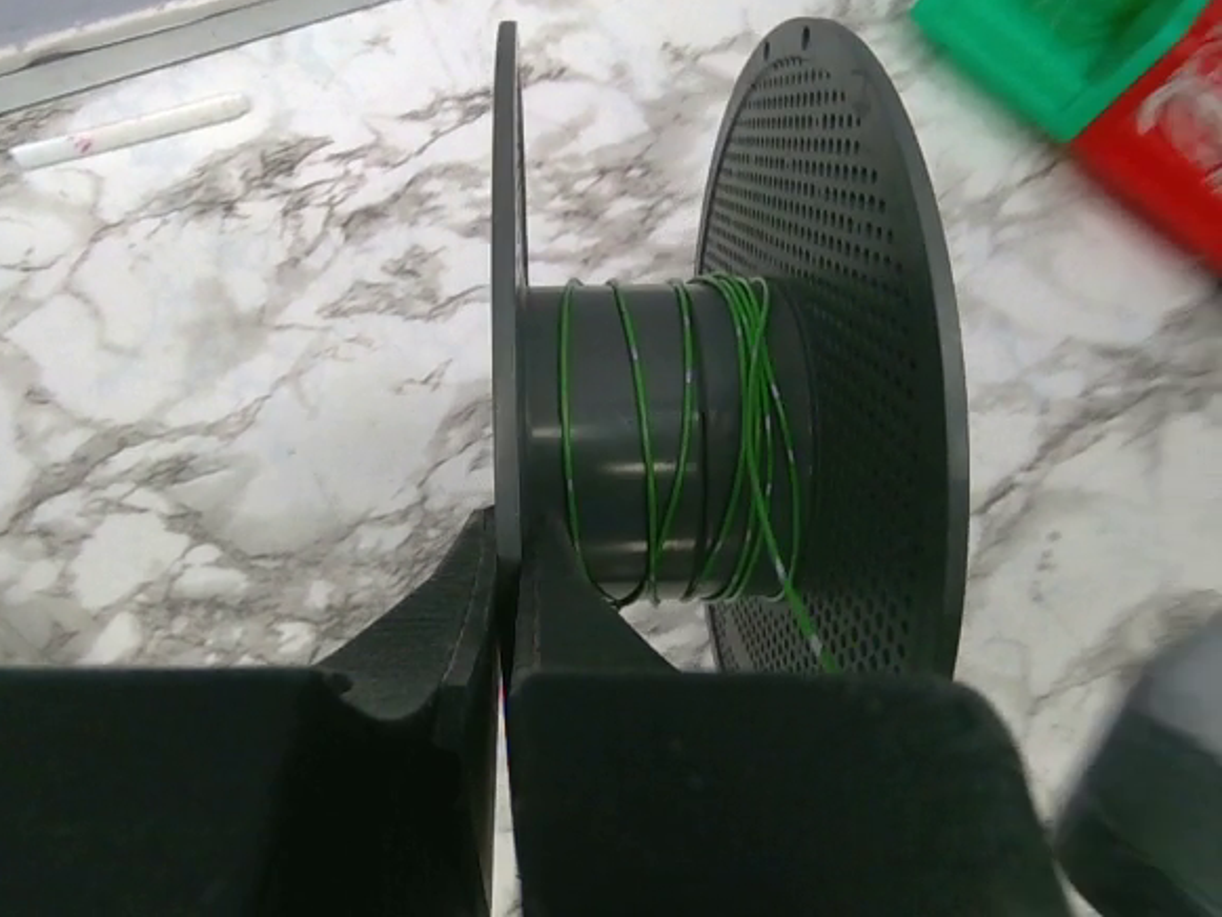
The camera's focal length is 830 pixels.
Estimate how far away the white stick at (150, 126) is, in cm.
43.1
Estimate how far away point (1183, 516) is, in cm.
47.2
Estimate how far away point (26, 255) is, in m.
0.432
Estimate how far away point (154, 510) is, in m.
0.416
